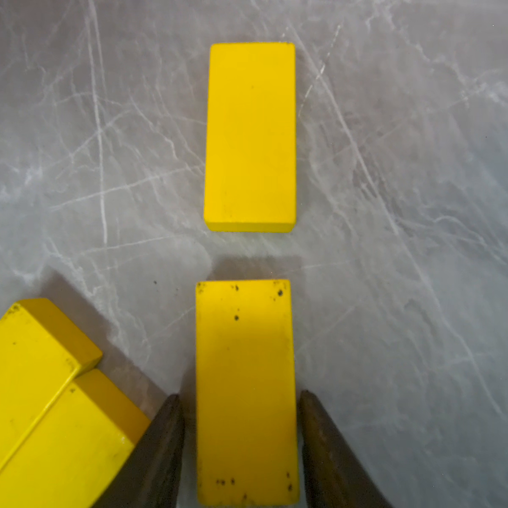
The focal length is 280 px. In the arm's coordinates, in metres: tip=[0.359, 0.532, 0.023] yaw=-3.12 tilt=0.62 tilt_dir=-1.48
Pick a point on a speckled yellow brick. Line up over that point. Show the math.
Speckled yellow brick: pixel (244, 387)
Going straight down, the gripper lands at: (243, 410)
Offset right in the image: about 0.000 m
Offset up in the image: about 0.009 m
Image right, in the arm's axes = (cos(yaw), sin(yaw)) = (cos(-3.12), sin(-3.12)) = (-1.000, -0.022)
Image up, in the arm's axes = (-sin(yaw), cos(yaw)) = (0.022, -1.000)
Move = offset right * image right + offset up * image up = 0.000 * (-1.000, -0.022) + 0.009 * (0.022, -1.000) = (0.000, -0.009) m
Goal = tip + move = (0.359, 0.532) + (0.000, -0.009) = (0.359, 0.523) m
Length of the move = sqrt(0.000^2 + (-0.009)^2) = 0.009 m
Lined up before the move (within 0.02 m)? 0.009 < 0.02, so yes
